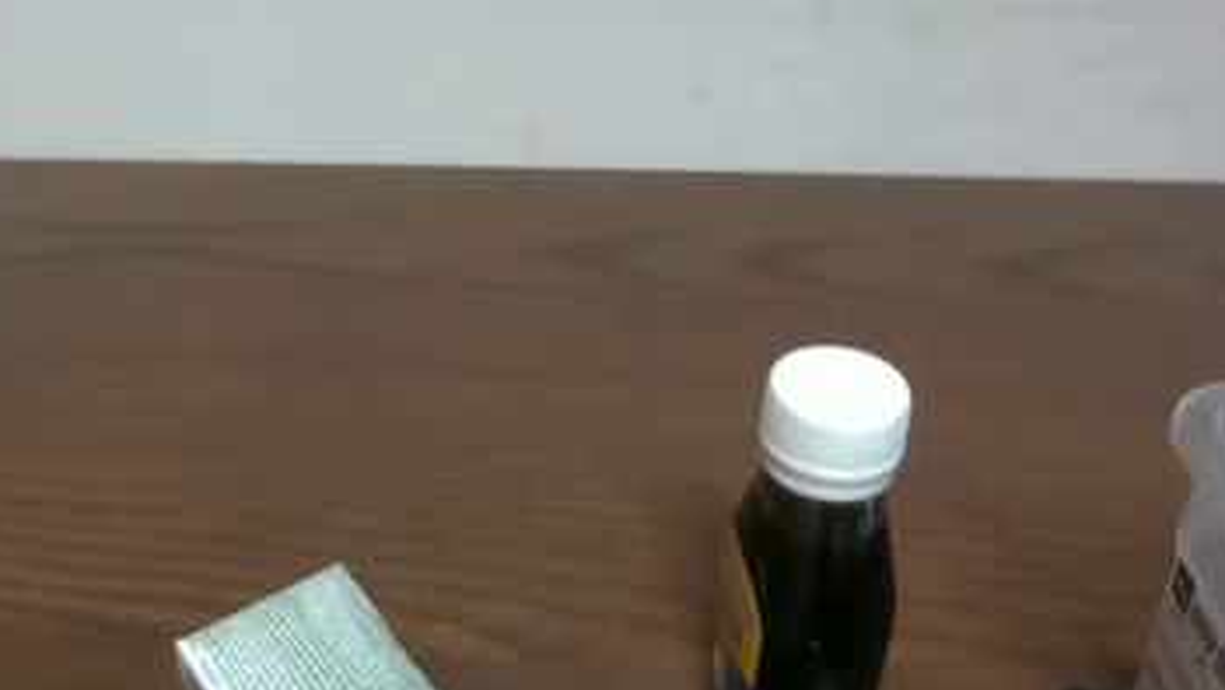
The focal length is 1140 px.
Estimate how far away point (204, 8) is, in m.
0.58
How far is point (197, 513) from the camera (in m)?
0.38
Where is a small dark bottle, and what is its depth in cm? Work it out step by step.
Location: (806, 579)
Edge pixels: (721, 567), (895, 586)
Span in the image = sqrt((895 - 721)^2 + (586 - 567)^2) = 175 px
True span: about 3.8 cm
Distance = focal length * true span / span in the image = 1140 * 3.8 / 175 = 24.8 cm
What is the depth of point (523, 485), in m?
0.39
